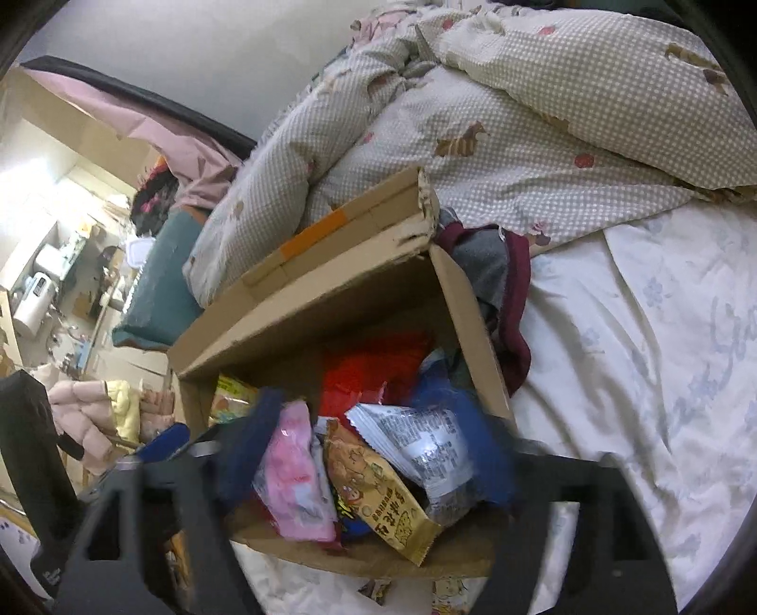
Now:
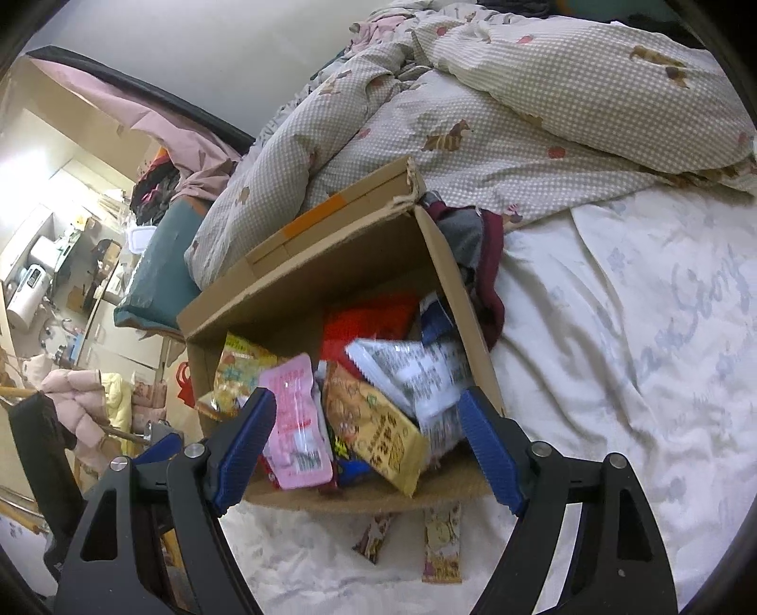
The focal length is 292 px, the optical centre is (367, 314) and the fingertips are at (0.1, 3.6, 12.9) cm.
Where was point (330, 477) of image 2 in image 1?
[334, 537]
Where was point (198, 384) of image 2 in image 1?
[192, 424]
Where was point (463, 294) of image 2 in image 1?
[483, 338]
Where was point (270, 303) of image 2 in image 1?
[266, 343]
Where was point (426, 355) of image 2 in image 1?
[440, 426]
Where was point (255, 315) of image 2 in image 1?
[250, 355]
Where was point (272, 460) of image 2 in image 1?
[273, 508]
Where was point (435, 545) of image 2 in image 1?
[443, 594]
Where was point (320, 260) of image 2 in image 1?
[320, 305]
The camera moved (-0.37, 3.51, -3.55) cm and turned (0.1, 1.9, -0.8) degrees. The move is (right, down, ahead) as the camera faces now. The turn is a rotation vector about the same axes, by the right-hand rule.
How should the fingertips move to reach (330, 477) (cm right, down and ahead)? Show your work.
Same point in image 1: (334, 537)
Lens distortion: too large to triangulate
Depth by eye: about 18.8 cm
Right of the camera: about -2.6 cm
Down from the camera: about 11.8 cm
Offset = (right, down, depth) - fingertips = (-2.6, 11.8, 18.8) - (0.1, 3.6, 12.9) = (-2.7, 8.2, 5.9) cm
Would the fingertips close on that exact spot? no
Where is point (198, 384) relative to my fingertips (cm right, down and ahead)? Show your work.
Same point in image 1: (192, 424)
Lens distortion: too large to triangulate
Depth by eye: about 27.5 cm
Right of the camera: about -18.5 cm
Down from the camera: about 7.6 cm
Offset = (right, down, depth) - fingertips = (-18.5, 7.6, 27.5) - (0.1, 3.6, 12.9) = (-18.6, 4.0, 14.6) cm
Would the fingertips close on that exact spot? no
